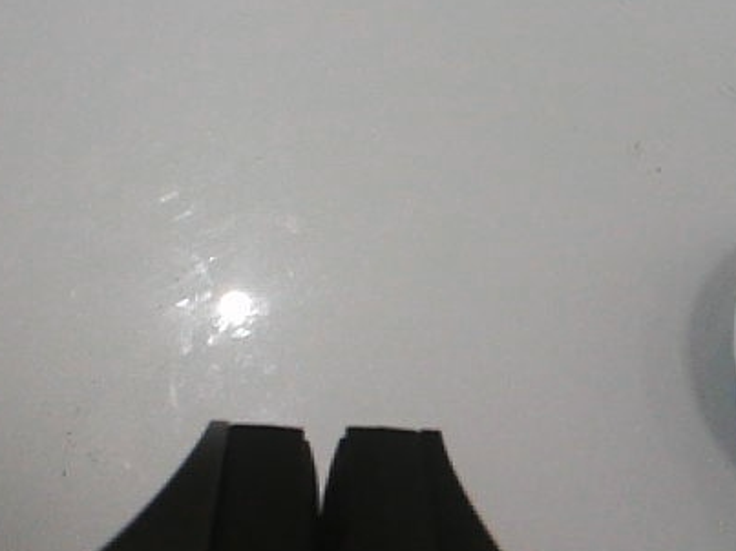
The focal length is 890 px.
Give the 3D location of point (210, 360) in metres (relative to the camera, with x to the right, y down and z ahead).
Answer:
(-0.082, 0.044, 0.465)

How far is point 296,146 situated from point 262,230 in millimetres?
62

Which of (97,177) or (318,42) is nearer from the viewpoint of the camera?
(97,177)

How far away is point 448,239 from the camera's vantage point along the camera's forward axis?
1.639 ft

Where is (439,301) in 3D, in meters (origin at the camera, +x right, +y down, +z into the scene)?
(0.038, 0.014, 0.480)

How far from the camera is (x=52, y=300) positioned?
1.589ft

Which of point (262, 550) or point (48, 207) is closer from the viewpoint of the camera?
point (262, 550)

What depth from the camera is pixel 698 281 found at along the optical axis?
0.48m

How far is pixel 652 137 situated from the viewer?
1.743 feet

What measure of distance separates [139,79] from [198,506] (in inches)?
19.97

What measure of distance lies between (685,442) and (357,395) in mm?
160

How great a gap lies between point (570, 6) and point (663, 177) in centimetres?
14.0

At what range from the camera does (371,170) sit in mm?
524

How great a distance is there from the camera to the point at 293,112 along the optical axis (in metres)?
0.55

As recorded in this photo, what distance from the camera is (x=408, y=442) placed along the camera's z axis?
4.50 inches

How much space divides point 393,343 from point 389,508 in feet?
1.21

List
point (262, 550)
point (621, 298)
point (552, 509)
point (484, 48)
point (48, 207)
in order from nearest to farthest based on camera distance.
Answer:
1. point (262, 550)
2. point (552, 509)
3. point (621, 298)
4. point (48, 207)
5. point (484, 48)

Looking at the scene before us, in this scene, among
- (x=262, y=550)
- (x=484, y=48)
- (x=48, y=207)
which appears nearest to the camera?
(x=262, y=550)

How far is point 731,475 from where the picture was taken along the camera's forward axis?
0.43 meters

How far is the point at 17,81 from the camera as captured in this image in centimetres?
56.5

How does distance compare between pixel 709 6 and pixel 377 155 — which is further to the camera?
pixel 709 6

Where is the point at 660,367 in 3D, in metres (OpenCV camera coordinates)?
(0.147, 0.047, 0.459)

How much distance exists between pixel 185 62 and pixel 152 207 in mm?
111
